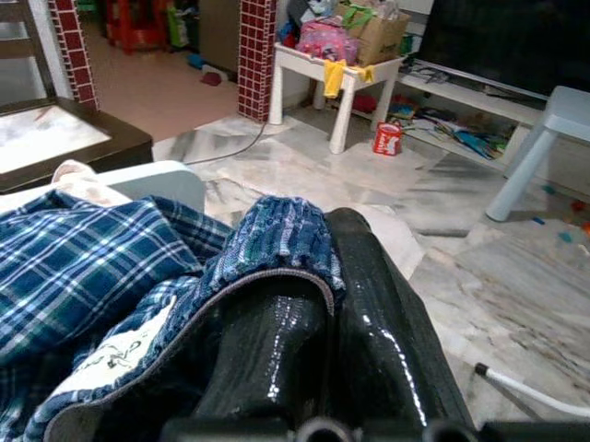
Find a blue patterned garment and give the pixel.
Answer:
(277, 235)

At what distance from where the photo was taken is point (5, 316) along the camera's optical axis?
0.527 ft

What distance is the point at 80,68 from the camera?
1.137 meters

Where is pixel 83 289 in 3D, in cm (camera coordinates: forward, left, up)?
(16.7, 9.5, -3.2)

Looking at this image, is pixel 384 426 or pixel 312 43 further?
pixel 312 43

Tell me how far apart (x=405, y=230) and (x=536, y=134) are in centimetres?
69.5

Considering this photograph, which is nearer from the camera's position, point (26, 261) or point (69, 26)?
point (26, 261)

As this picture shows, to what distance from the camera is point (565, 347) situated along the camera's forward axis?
1064 mm

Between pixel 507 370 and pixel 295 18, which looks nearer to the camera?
pixel 507 370

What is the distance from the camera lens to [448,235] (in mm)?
1400

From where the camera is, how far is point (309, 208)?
3.10 inches

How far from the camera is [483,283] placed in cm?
122.3

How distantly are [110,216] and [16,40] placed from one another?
3.549 ft

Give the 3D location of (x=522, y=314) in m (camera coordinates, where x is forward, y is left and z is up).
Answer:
(1.138, -0.693, -0.297)

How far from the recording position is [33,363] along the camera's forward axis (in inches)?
6.49

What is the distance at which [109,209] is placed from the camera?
191 millimetres

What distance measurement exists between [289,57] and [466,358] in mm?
1419

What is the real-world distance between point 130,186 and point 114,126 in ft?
2.042
